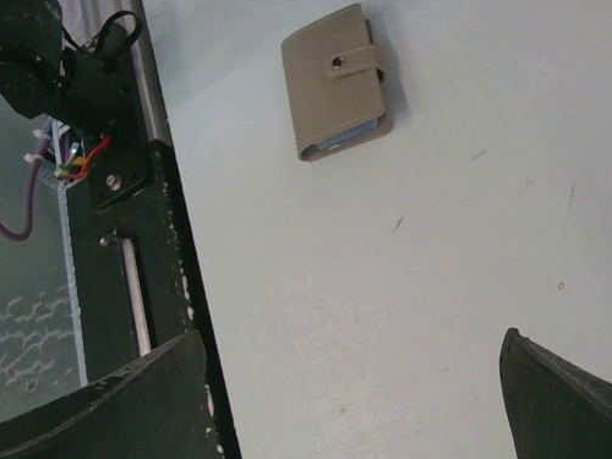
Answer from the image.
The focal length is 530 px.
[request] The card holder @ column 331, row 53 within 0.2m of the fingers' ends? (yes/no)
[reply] no
